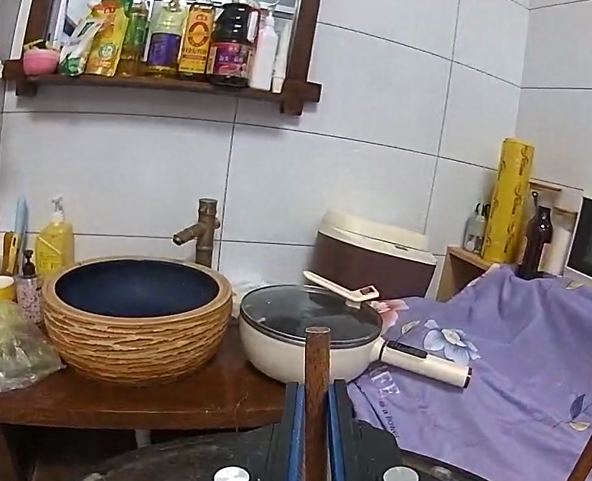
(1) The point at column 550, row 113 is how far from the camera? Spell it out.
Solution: One hundred fourteen centimetres.
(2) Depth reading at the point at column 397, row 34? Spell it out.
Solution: One hundred eleven centimetres.
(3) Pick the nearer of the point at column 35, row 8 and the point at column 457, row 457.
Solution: The point at column 457, row 457.
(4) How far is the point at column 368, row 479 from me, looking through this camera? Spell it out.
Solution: Eight centimetres.
